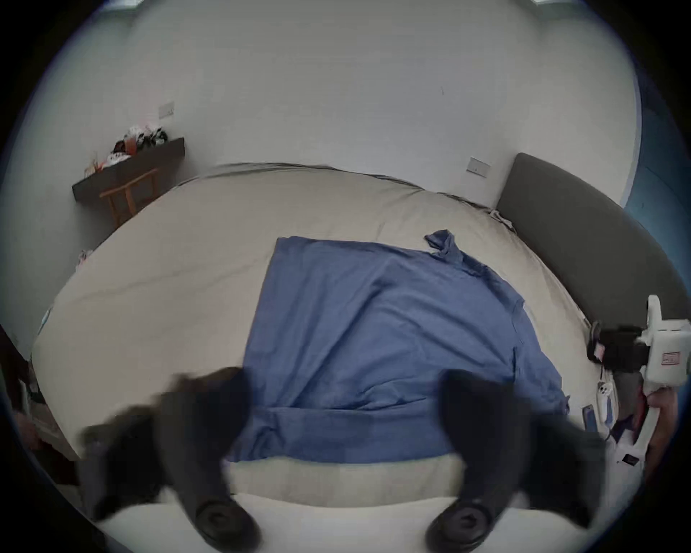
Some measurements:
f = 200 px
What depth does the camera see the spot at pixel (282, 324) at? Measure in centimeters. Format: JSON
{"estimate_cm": 31.8}
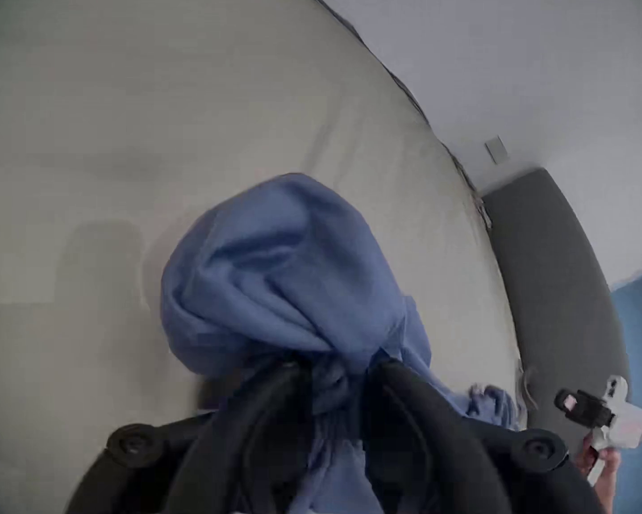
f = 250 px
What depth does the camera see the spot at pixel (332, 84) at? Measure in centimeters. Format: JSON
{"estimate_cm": 38.4}
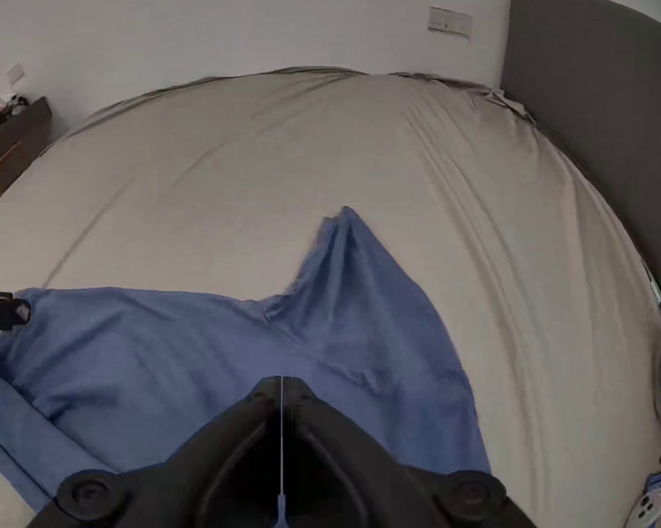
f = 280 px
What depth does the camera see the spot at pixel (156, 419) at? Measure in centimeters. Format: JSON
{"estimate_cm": 18.9}
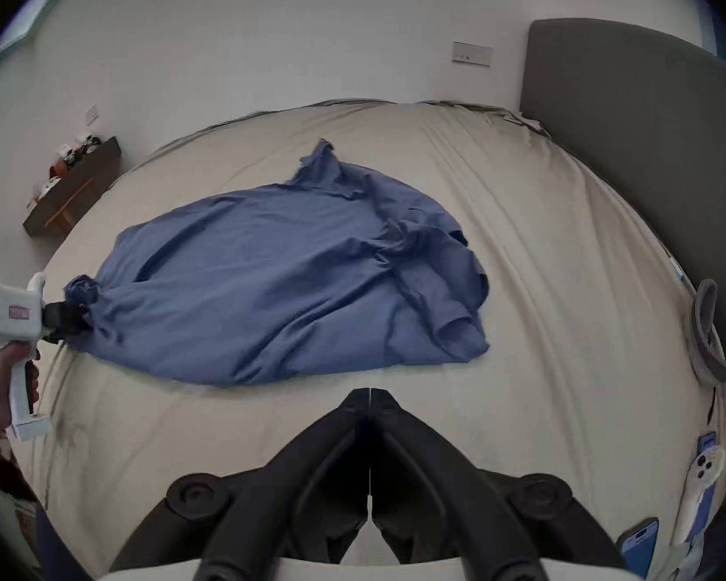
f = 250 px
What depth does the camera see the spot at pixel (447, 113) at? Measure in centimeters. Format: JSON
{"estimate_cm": 72.3}
